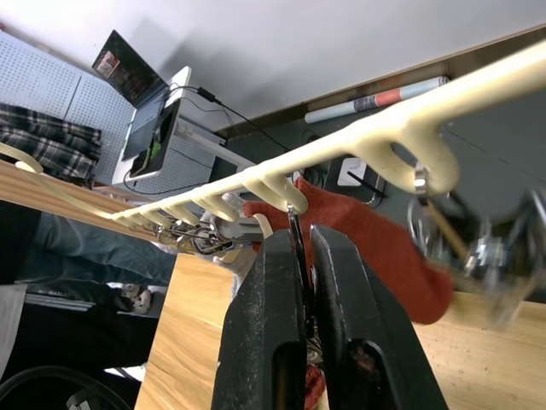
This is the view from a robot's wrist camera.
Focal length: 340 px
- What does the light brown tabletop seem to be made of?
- wood
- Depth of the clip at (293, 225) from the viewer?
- Roughly 9.0 cm from the viewpoint.
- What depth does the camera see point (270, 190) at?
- Close to 10.1 cm.
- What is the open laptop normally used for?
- computing tasks
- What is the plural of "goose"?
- geese
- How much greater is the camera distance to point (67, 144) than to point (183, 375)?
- Around 90.2 cm, I think.
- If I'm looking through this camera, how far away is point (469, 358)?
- Somewhere near 25.6 cm.
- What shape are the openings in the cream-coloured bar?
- rounded loops
